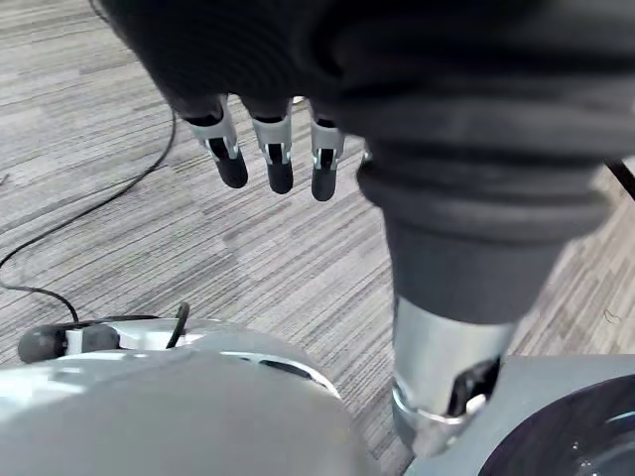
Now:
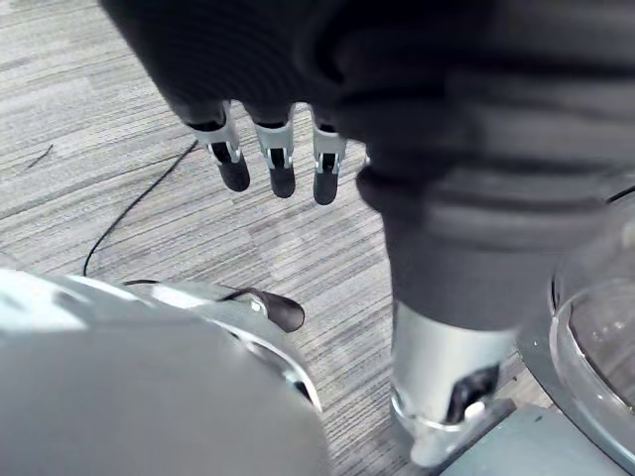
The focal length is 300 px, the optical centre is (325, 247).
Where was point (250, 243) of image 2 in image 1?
[225, 250]
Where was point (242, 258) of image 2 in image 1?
[219, 264]
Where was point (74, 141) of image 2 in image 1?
[32, 168]
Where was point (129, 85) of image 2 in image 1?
[85, 112]
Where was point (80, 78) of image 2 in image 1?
[33, 108]
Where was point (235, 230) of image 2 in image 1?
[209, 239]
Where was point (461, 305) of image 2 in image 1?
on the gripper
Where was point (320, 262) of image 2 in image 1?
[294, 259]
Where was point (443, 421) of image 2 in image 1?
moved
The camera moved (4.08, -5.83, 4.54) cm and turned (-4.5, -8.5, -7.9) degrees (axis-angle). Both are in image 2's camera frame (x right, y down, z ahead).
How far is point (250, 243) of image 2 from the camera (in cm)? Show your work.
In image 1: (225, 250)
Lens distortion: small
With the camera's turn undone = (225, 250) rotated by (4.5, 8.5, 7.9) degrees = (274, 216)
Disparity in y = 216 - 243 = -27 px
Pixels from centre = 216 - 247 = -31 px
Depth = (focal length * move down - pixels from centre * move ahead) / disparity = (300 * (-5.83) - (-31) * 4.54) / (-27) = (-1749 - (-140.74)) / (-27) = -1608.26 / (-27) = 59.6 cm
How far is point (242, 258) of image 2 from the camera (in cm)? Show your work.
In image 1: (219, 264)
Lens distortion: small
With the camera's turn undone = (219, 264) rotated by (4.5, 8.5, 7.9) degrees = (267, 229)
Disparity in y = 229 - 258 = -29 px
Pixels from centre = 229 - 247 = -18 px
Depth = (focal length * move down - pixels from centre * move ahead) / disparity = (300 * (-5.83) - (-18) * 4.54) / (-29) = (-1749 - (-81.72)) / (-29) = -1667.28 / (-29) = 57.5 cm
